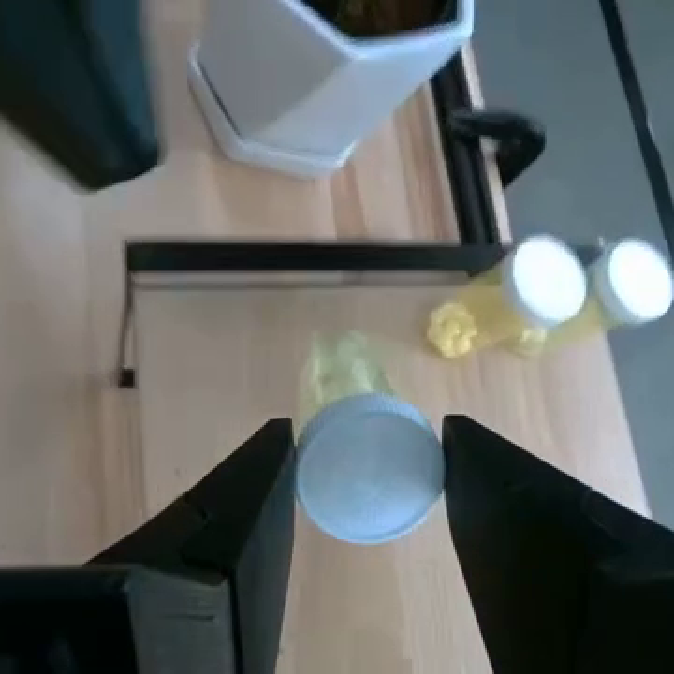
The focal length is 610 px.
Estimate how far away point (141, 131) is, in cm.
8.3
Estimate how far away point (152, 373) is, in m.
0.197
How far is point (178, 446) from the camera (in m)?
0.193
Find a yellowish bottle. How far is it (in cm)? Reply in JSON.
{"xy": [525, 296], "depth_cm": 18.1}
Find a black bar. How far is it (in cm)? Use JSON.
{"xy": [654, 167], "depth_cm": 175.6}
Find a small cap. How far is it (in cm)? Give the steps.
Pixel: (371, 457)
Edges: (369, 394), (369, 543)
Span in the image = 543 - 394 = 149 px
Actual span ~ 2.6 cm
Distance from the camera = focal length * actual span / span in the image = 610 * 2.6 / 149 = 10.6 cm
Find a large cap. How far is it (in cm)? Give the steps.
Pixel: (630, 274)
Edges: (614, 243), (651, 319)
Span in the image = sqrt((651 - 614)**2 + (319 - 243)**2) = 85 px
Actual span ~ 2.7 cm
Distance from the camera = focal length * actual span / span in the image = 610 * 2.7 / 85 = 19.4 cm
